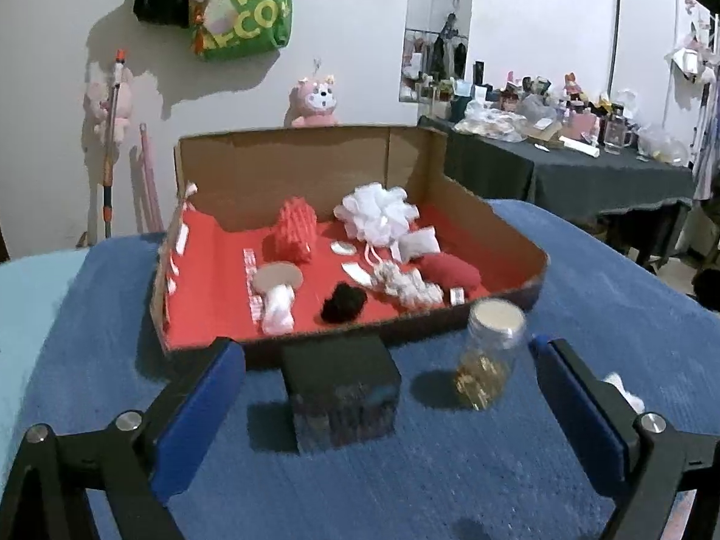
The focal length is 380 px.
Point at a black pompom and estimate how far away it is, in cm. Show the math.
Pixel: (342, 304)
Opposite edges: (325, 299), (362, 311)
Apparent span = √((362 - 325)² + (311 - 299)²) = 39 px
Actual span ≈ 3.4 cm
Depth = focal length × actual span / apparent span = 380 × 3.4 / 39 = 33.1 cm
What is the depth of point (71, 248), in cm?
109.8
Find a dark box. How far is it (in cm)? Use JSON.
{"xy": [340, 393], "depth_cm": 19.8}
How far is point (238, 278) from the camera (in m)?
0.384
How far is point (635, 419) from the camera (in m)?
0.065
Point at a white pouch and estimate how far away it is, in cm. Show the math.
Pixel: (420, 241)
Opposite edges: (391, 252), (436, 238)
Apparent span = √((436 - 391)² + (252 - 238)²) = 47 px
Actual span ≈ 5.7 cm
Depth = focal length × actual span / apparent span = 380 × 5.7 / 47 = 46.1 cm
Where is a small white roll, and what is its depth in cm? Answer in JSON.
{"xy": [276, 309], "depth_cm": 31.2}
